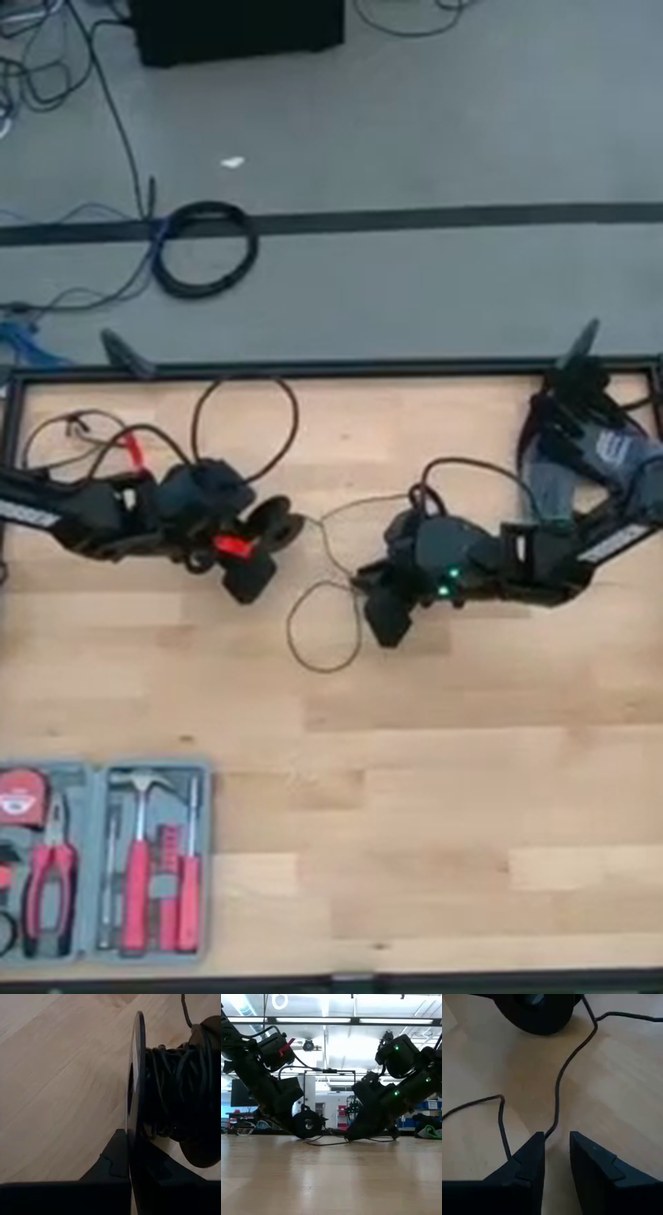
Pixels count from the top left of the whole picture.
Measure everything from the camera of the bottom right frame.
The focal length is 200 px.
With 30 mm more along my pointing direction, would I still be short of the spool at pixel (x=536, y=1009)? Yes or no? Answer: Yes
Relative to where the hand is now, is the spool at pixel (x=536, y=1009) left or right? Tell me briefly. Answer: To reach the spool at pixel (x=536, y=1009), the hand has to go left.
